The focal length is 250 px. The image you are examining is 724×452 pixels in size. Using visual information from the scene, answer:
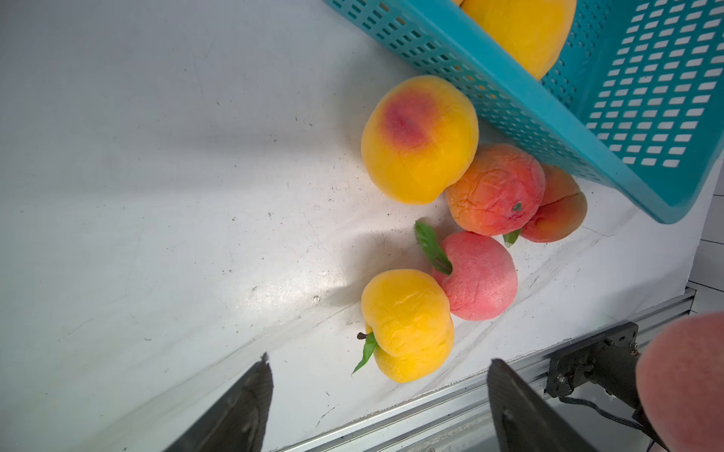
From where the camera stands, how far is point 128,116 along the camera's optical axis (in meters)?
0.149

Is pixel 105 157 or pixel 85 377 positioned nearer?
pixel 105 157

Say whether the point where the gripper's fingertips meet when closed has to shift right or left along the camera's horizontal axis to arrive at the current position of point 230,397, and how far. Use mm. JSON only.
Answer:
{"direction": "left", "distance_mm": 42}

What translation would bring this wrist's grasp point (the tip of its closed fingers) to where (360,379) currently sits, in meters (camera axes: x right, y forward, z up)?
(-0.011, 0.160, -0.095)

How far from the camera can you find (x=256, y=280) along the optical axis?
19.7 cm

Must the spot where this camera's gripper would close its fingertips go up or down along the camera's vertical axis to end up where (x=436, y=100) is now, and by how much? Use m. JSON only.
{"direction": "up", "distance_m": 0.117}

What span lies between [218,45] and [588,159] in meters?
0.232

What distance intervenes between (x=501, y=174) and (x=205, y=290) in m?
0.226

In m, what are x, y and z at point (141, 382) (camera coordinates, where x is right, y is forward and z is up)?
(-0.167, 0.184, -0.106)

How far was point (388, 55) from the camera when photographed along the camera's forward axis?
0.195m

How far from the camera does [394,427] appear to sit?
289 mm

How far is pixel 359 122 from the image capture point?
19.8 cm

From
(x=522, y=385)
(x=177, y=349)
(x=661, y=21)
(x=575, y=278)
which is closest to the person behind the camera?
(x=522, y=385)

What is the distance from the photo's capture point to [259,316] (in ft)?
0.671

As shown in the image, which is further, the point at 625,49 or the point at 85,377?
the point at 625,49

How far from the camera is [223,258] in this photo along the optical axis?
0.608 ft

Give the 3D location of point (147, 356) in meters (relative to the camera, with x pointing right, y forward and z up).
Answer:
(-0.161, 0.182, -0.088)

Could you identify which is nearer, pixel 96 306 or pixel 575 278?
pixel 96 306

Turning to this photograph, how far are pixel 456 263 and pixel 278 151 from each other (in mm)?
160

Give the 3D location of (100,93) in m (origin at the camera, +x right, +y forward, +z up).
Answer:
(-0.153, 0.143, 0.070)

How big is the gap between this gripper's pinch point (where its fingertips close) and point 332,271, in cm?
12.8

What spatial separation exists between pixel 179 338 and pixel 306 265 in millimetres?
103

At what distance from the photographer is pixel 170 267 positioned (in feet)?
0.572

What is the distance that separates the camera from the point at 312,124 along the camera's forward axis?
0.611ft

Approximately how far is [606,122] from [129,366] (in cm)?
45.3

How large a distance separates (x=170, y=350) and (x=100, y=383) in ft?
0.145

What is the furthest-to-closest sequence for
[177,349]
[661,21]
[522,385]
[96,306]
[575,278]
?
1. [575,278]
2. [661,21]
3. [177,349]
4. [96,306]
5. [522,385]
